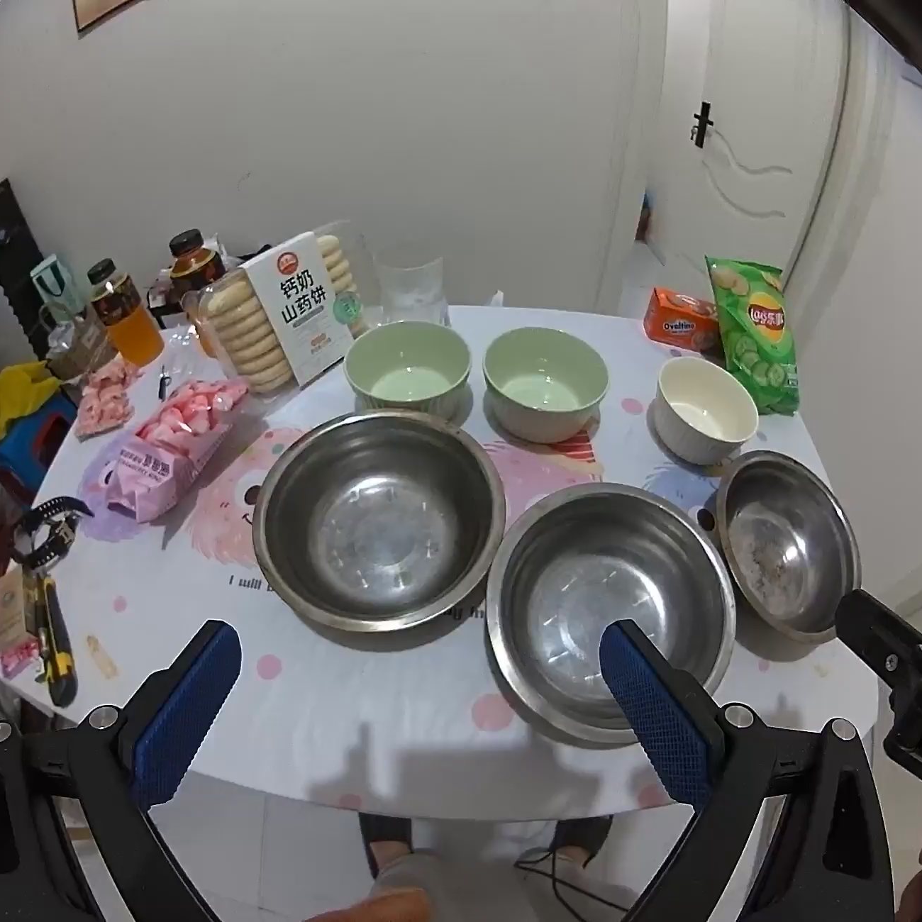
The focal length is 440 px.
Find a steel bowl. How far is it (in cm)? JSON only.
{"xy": [381, 516], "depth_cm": 36.1}
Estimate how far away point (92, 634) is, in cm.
31.4
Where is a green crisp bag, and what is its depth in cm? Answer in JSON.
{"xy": [759, 347], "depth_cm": 35.4}
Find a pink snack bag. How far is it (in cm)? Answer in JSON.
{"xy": [164, 456], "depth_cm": 33.3}
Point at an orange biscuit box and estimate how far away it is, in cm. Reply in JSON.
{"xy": [680, 321], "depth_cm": 43.2}
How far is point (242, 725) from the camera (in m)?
0.276
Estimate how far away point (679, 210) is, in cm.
145.8
